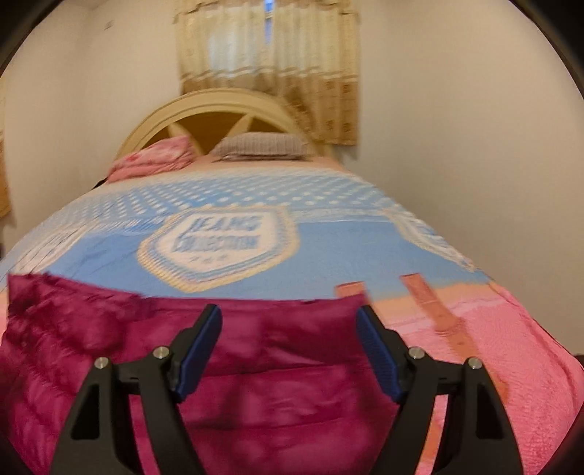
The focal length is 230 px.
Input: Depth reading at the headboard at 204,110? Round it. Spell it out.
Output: Fifty-four inches.
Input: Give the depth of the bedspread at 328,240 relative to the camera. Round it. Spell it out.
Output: Nineteen inches.
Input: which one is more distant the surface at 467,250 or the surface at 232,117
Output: The surface at 232,117.
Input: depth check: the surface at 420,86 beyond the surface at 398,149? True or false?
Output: False.
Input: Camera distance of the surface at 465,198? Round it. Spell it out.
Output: Thirty-nine inches.
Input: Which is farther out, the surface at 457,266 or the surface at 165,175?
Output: The surface at 165,175.
